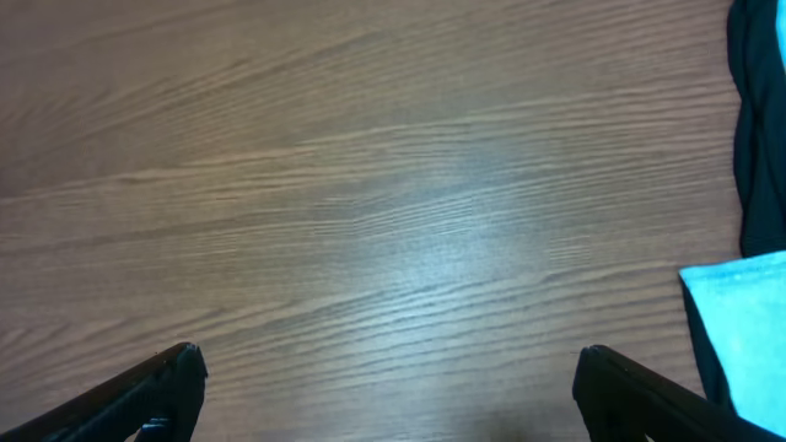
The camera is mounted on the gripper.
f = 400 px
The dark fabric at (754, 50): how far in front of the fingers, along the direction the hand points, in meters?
0.307
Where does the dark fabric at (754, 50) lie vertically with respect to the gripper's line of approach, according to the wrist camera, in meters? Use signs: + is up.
0.062
